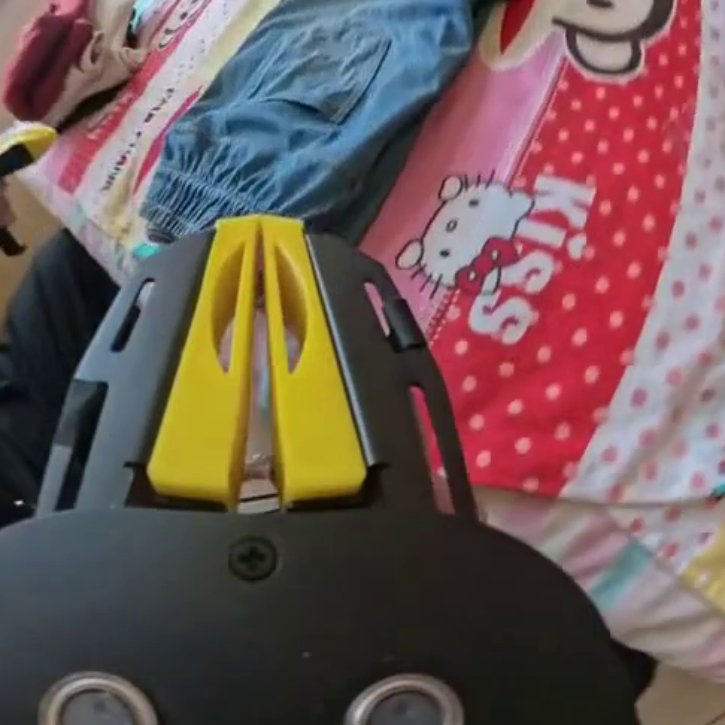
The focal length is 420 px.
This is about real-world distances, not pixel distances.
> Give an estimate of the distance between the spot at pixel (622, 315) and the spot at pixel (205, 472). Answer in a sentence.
A straight line from the spot at pixel (622, 315) to the spot at pixel (205, 472) would be 205 millimetres long.
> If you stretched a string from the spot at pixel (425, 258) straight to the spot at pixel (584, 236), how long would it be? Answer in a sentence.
The straight-line distance between the spot at pixel (425, 258) and the spot at pixel (584, 236) is 91 millimetres.
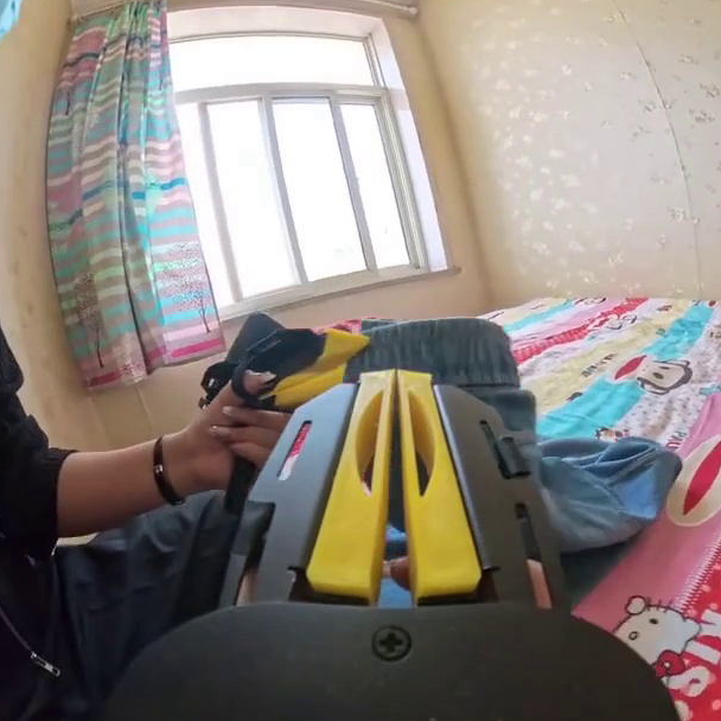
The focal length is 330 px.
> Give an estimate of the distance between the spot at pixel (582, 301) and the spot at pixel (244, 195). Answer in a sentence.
A straight line from the spot at pixel (582, 301) to the spot at pixel (244, 195) would be 1692 millimetres long.
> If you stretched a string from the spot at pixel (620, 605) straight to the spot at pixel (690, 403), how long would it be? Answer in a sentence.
The straight-line distance between the spot at pixel (620, 605) and the spot at pixel (690, 403) is 397 millimetres.
